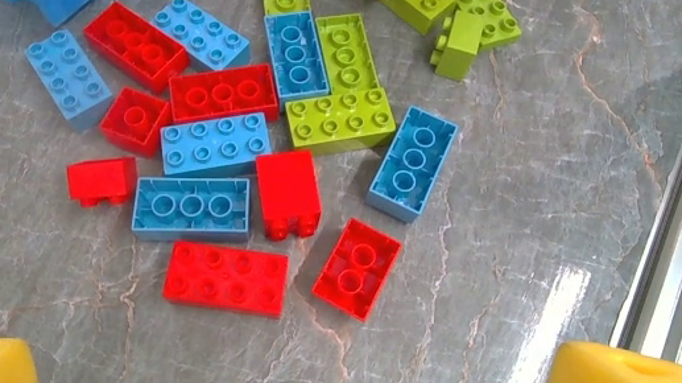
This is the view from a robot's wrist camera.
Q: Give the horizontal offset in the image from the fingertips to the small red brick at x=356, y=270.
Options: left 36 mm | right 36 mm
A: right 36 mm
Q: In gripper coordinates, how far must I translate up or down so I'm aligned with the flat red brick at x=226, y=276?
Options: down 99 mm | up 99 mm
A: down 99 mm
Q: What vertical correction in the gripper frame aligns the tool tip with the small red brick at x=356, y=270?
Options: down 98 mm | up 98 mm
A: down 98 mm
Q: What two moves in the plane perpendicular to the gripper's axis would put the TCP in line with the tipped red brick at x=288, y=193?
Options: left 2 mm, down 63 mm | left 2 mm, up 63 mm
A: left 2 mm, down 63 mm
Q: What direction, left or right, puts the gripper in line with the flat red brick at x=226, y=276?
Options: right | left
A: left
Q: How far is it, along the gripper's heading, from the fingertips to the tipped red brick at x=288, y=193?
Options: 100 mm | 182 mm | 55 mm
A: 182 mm
